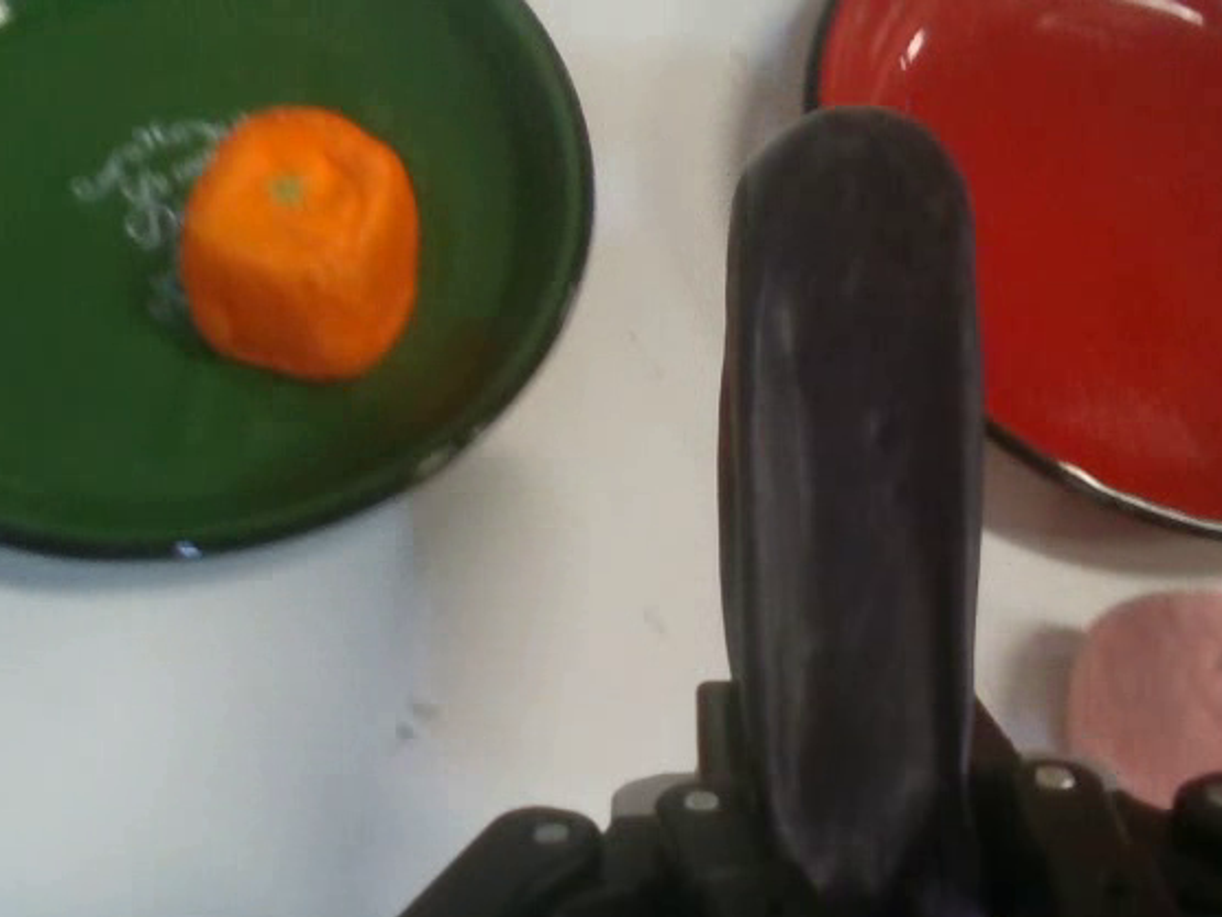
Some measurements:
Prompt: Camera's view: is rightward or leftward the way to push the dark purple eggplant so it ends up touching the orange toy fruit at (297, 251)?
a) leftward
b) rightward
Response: a) leftward

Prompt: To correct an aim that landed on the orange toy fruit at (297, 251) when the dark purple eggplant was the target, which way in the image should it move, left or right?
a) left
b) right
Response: b) right

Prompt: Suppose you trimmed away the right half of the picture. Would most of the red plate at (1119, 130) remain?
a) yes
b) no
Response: b) no

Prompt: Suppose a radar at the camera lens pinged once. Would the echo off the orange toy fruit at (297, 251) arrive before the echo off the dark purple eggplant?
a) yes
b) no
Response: b) no

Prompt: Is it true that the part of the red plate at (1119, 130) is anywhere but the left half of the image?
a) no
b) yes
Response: b) yes

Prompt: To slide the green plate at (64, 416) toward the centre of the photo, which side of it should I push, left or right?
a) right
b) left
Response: b) left

